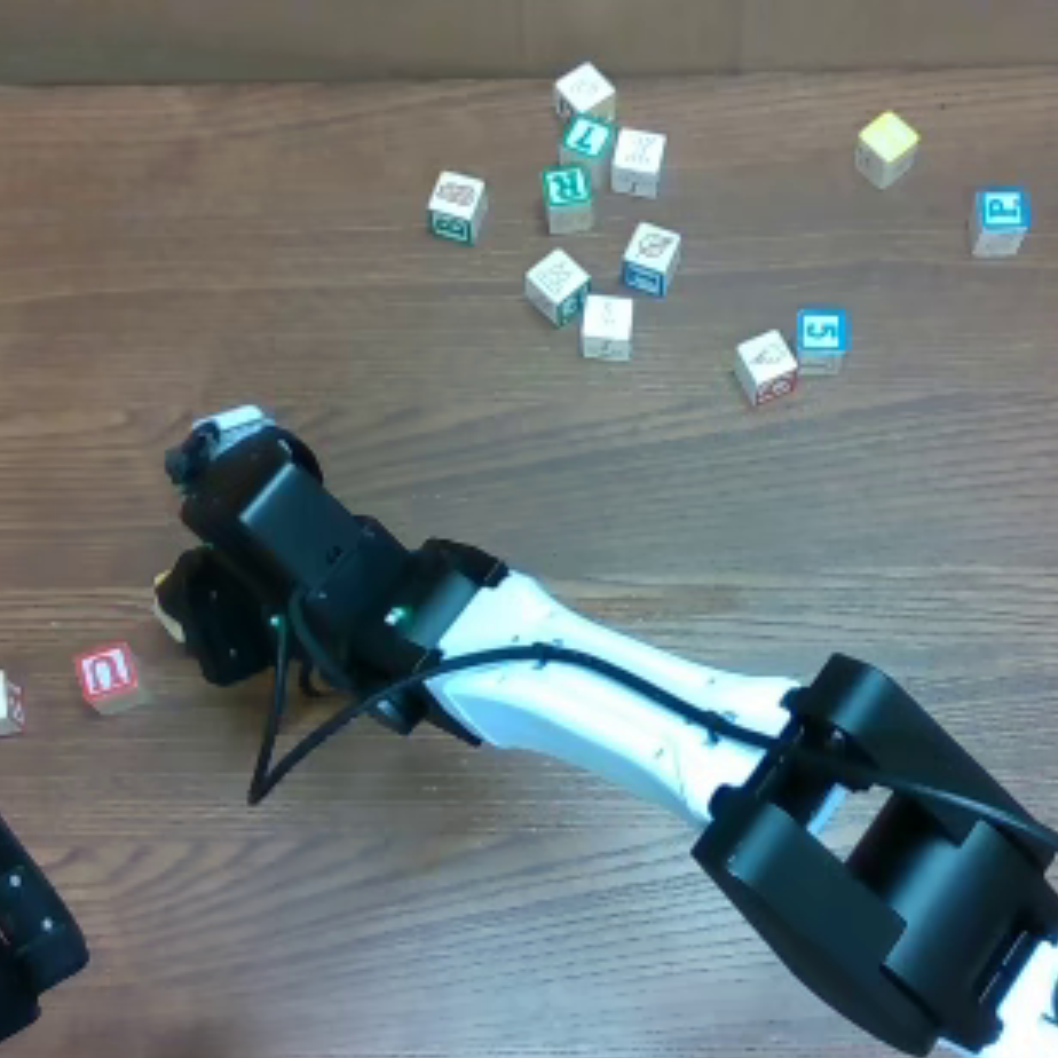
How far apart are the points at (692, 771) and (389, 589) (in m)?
0.23
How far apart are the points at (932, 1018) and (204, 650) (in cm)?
42.9
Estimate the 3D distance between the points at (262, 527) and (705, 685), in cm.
22.4
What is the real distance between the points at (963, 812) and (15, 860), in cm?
33.1
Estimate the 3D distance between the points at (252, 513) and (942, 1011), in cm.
35.3
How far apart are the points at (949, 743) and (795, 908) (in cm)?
8.2
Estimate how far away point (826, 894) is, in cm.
52.6
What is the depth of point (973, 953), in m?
0.55
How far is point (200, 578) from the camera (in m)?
0.80
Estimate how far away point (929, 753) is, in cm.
54.4
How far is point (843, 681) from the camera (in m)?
0.54
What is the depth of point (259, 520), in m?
0.68
